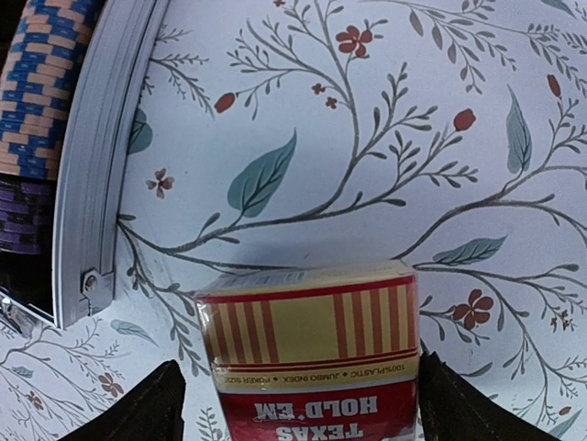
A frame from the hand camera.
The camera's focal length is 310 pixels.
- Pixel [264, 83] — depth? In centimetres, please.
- ~10.2 cm
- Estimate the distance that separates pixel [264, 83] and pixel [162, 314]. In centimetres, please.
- ~9.5 cm
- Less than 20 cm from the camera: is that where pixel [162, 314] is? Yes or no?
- Yes
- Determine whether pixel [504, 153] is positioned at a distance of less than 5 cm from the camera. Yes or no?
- No
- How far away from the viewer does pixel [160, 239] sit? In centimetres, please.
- ~11.0 cm
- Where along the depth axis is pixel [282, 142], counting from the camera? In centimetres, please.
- ~10.3 cm
